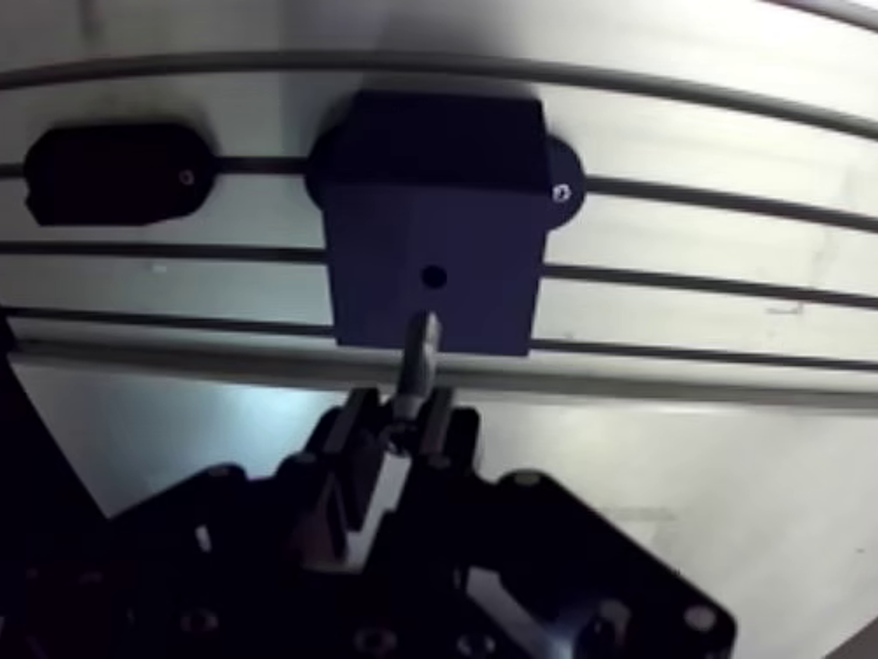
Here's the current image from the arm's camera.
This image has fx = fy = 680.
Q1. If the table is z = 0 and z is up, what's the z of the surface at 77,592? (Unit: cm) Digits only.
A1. 21.3

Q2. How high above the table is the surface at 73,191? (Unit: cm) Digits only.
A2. 1.8

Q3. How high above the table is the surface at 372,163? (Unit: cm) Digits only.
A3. 5.7

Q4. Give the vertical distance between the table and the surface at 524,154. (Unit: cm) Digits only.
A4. 4.6

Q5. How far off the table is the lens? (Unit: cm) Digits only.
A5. 24.8

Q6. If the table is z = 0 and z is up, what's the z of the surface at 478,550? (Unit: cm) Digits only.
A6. 18.8

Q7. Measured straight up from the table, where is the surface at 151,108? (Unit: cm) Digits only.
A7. 0.0

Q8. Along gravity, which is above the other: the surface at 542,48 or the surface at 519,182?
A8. surface at 519,182

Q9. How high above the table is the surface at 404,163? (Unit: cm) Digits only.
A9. 5.7

